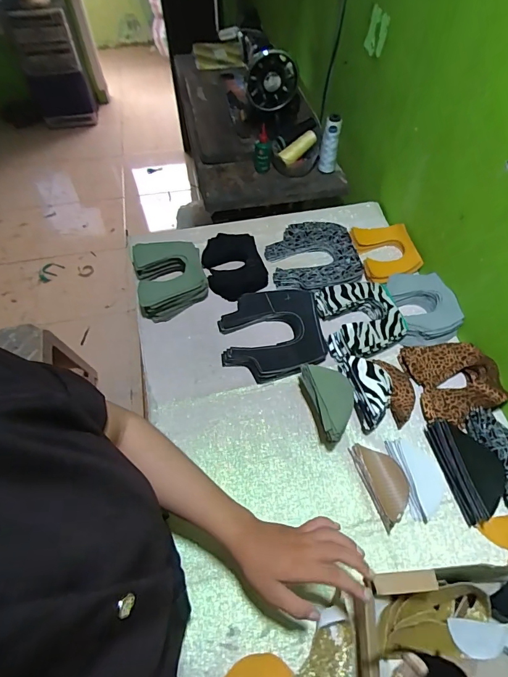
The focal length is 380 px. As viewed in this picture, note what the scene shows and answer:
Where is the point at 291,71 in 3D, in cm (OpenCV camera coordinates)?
(9.2, -66.2, 94.1)

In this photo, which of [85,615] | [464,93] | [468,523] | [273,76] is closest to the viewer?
[85,615]

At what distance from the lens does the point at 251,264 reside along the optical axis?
0.811 metres

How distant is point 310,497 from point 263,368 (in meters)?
0.226

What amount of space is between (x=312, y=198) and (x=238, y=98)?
42.9cm

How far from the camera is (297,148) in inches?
38.76

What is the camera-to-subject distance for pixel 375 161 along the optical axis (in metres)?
1.022

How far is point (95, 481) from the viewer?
0.889ft

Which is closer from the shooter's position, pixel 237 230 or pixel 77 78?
pixel 237 230

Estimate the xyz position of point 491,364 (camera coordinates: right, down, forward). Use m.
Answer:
(0.408, 0.045, 0.653)

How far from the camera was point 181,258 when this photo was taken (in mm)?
773

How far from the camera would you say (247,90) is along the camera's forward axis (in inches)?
37.83

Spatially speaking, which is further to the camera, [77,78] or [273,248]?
[77,78]

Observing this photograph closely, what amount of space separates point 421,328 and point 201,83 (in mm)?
1074

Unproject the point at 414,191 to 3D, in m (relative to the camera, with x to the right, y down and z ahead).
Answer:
(0.362, -0.332, 0.855)

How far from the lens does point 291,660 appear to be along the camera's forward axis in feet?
1.564

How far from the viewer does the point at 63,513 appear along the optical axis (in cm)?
24.0

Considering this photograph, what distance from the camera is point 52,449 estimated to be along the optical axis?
0.252 m

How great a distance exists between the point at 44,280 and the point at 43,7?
1216 mm

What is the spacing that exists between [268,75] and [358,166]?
346mm

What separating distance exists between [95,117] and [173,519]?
2.428 m

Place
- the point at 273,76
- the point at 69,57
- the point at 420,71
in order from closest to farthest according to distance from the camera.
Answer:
the point at 420,71
the point at 273,76
the point at 69,57

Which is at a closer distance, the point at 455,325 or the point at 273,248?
the point at 455,325
